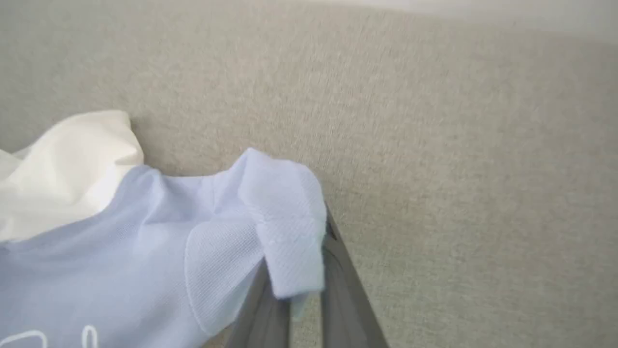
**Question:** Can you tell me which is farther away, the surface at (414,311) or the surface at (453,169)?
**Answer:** the surface at (453,169)

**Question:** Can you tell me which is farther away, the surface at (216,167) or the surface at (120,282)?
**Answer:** the surface at (216,167)

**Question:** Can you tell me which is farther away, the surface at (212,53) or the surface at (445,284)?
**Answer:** the surface at (212,53)

